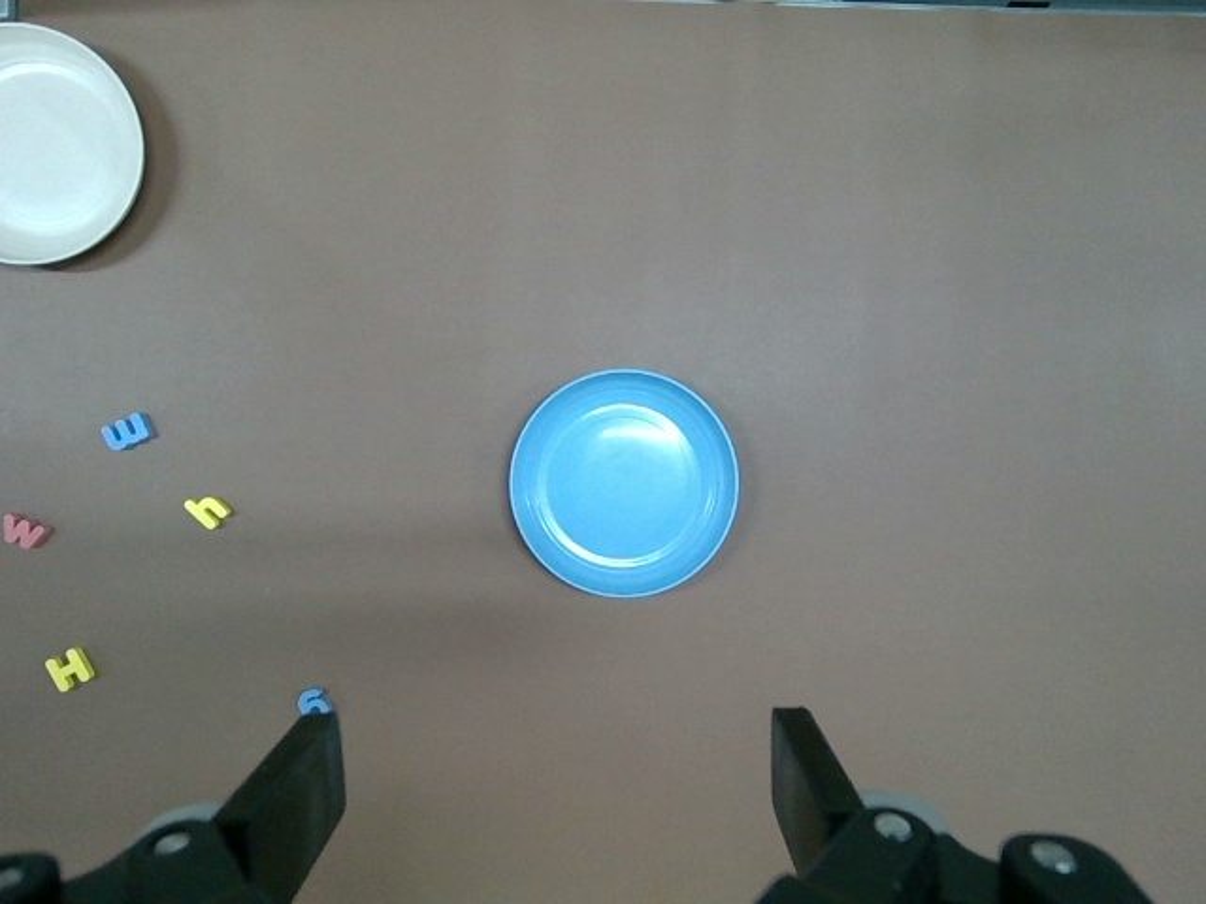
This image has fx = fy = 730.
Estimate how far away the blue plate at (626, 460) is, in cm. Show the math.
True size: about 19.5 cm
Opposite edges: (511, 484), (737, 484)
Apparent size = 737 - 511 = 226 px
Depth = focal length * true size / apparent size = 730 * 19.5 / 226 = 63.0 cm
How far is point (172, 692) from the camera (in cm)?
65.2
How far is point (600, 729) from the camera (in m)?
0.66
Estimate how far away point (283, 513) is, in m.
0.65
